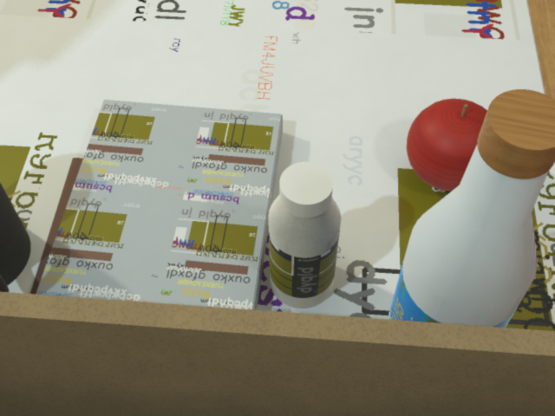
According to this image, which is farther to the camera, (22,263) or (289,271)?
(22,263)

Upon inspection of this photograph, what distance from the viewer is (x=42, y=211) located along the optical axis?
519mm

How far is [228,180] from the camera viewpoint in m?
0.51

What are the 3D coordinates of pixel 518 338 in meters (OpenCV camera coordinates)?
(0.094, 0.051, 0.275)

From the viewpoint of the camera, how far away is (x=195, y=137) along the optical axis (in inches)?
20.91

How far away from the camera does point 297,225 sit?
0.40 m

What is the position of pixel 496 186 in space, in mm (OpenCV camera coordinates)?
(85, -8, 273)

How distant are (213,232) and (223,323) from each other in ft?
0.67

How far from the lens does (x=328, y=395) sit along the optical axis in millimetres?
325

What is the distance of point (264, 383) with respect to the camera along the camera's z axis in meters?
0.32

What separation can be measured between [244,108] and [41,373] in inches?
11.95

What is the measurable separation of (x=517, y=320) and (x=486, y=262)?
0.604 ft

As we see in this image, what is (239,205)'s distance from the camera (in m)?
0.49

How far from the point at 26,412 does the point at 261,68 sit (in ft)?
1.12

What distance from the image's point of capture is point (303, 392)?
0.32m

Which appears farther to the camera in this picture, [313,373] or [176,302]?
[176,302]

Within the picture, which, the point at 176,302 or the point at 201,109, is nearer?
the point at 176,302
